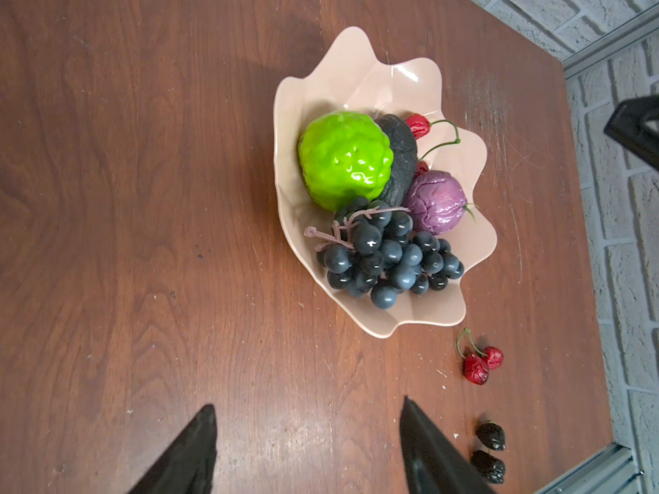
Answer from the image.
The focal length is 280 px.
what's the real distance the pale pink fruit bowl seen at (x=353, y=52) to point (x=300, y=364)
27.3 cm
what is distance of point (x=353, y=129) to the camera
22.2 cm
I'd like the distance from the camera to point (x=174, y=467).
6.3 cm
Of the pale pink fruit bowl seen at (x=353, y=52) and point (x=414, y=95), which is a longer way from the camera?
point (x=414, y=95)
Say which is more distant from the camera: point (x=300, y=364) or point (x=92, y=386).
point (x=300, y=364)
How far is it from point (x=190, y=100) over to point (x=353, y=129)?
14.1 cm
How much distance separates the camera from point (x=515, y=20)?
55.2 cm
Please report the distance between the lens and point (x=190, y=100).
23.4 cm
